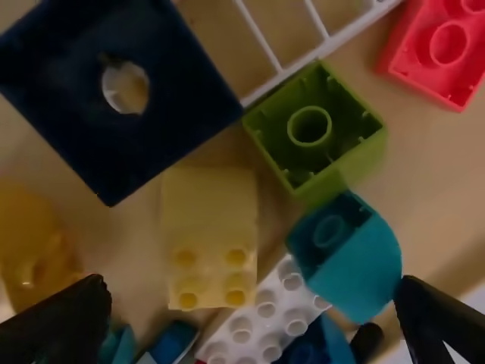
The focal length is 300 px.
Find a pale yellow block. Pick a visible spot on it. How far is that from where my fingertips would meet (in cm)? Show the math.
Where the fingertips would meet: at (250, 292), depth ≈ 9.5 cm
Pale yellow block: at (210, 236), depth ≈ 9.8 cm
Ahead = object depth - fingertip depth = 9.8 - 9.5 = 0.3 cm
Right of the fingertips ≈ -1.3 cm
Down from the fingertips ≈ -1.8 cm
Straight-line distance = sqrt(ahead^2 + right^2 + down^2) = sqrt(0.3^2 + (-1.3)^2 + (-1.8)^2) = 2.2 cm
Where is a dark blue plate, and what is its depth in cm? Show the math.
Position in the image: (152, 159)
Edge pixels: (37, 131), (186, 27)
Apparent span = sqrt((186 - 37)^2 + (131 - 27)^2) = 182 px
Real span ≈ 3.2 cm
Distance = focal length * real span / apparent span = 300 * 3.2 / 182 = 5.3 cm
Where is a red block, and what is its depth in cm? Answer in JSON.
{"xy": [439, 49], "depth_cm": 9.3}
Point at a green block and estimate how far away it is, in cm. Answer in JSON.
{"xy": [314, 129], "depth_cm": 9.4}
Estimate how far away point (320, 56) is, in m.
0.092
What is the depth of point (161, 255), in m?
0.119
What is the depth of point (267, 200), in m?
0.116
